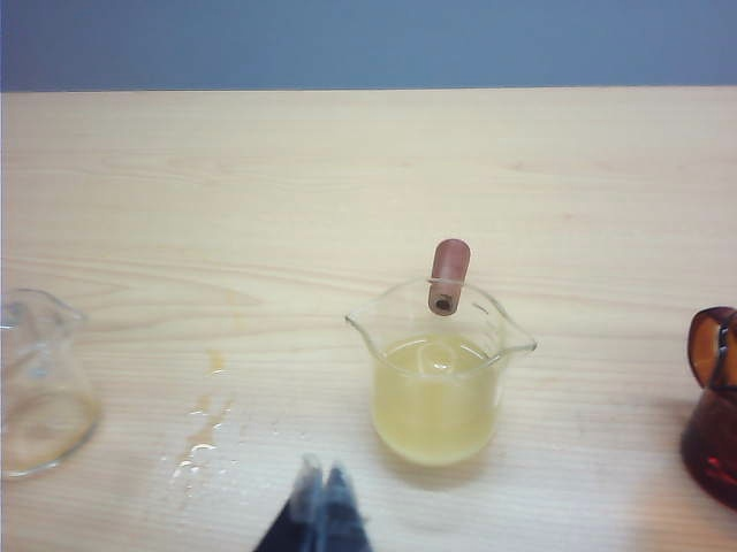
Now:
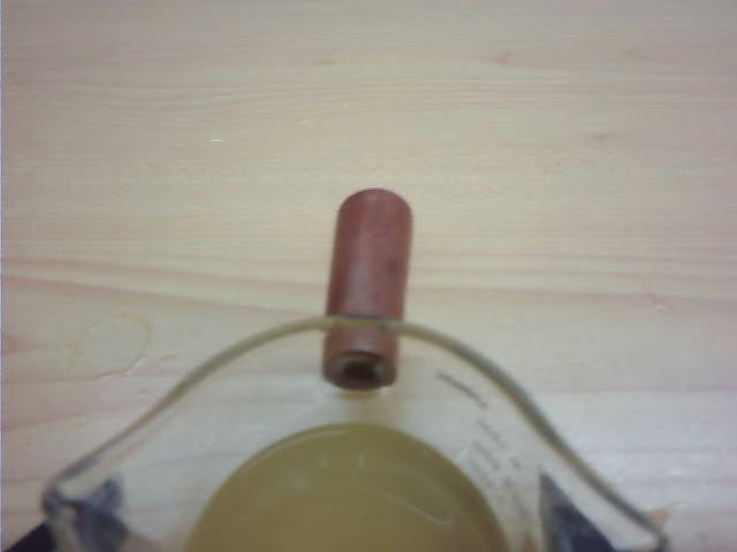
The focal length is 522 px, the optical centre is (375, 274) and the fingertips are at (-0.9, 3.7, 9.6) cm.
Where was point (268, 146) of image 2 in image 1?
[372, 214]
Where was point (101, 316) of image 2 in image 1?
[298, 292]
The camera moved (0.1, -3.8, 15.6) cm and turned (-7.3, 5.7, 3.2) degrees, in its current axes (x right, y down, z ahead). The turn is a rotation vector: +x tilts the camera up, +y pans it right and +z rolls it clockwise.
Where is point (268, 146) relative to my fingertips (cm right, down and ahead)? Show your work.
In image 1: (372, 214)
Lens distortion: small
With the camera's turn undone = (372, 214) rotated by (7.3, -5.7, -3.2) degrees = (314, 146)
Disparity in x = 314 − 268 = 46 px
Pixels from centre = 314 − 375 = -61 px
Depth = (focal length × move right − pixels from centre × move ahead) / disparity = (522 × 0.1 − (-61) × 15.6) / 46 = (52.2 − (-951.6)) / 46 = 1003.8 / 46 = 21.8 cm
Right of the camera = (x − centre x) × depth / focal length = (268 − 375) × 21.8 / 522 = -4.5 cm
Down from the camera = (y − centre y) × depth / focal length = (146 − 274) × 21.8 / 522 = -5.3 cm
From the fingertips = (right, down, depth) − fingertips = (-4.5, -5.3, 21.8) − (-0.9, 3.7, 9.6) = (-3.6, -9.0, 12.2) cm
Between the fingers? no
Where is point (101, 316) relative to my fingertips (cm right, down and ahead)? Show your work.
In image 1: (298, 292)
Lens distortion: small
With the camera's turn undone = (298, 292) rotated by (7.3, -5.7, -3.2) degrees = (243, 231)
Disparity in x = 243 − 101 = 142 px
Pixels from centre = 243 − 375 = -132 px
Depth = (focal length × move right − pixels from centre × move ahead) / disparity = (522 × 0.1 − (-132) × 15.6) / 142 = (52.2 − (-2059.2)) / 142 = 2111.4 / 142 = 14.9 cm
Right of the camera = (x − centre x) × depth / focal length = (101 − 375) × 14.9 / 522 = -7.8 cm
Down from the camera = (y − centre y) × depth / focal length = (316 − 274) × 14.9 / 522 = 1.2 cm
From the fingertips = (right, down, depth) − fingertips = (-7.8, 1.2, 14.9) − (-0.9, 3.7, 9.6) = (-6.9, -2.5, 5.3) cm
Between the fingers? no
